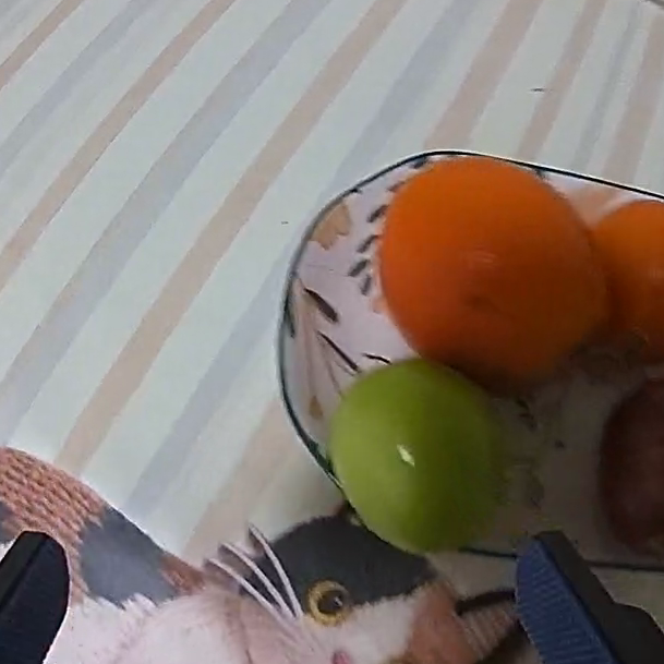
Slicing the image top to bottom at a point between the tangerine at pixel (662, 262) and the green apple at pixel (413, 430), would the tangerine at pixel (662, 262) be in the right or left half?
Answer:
Right
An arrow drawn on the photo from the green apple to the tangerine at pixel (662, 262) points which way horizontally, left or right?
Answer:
Right
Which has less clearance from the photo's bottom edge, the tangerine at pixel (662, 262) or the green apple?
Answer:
The green apple
